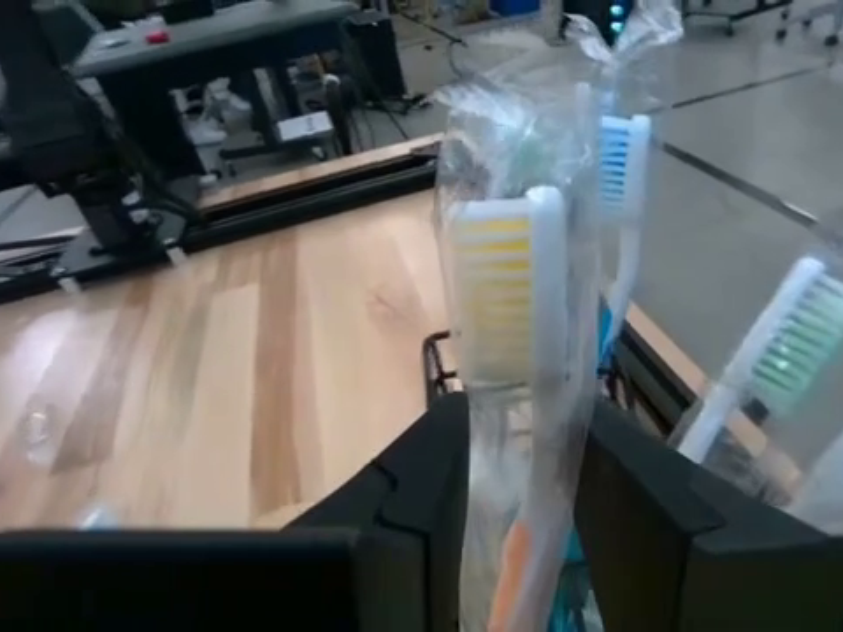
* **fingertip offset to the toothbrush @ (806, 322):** right 6 cm / up 2 cm / forward 1 cm
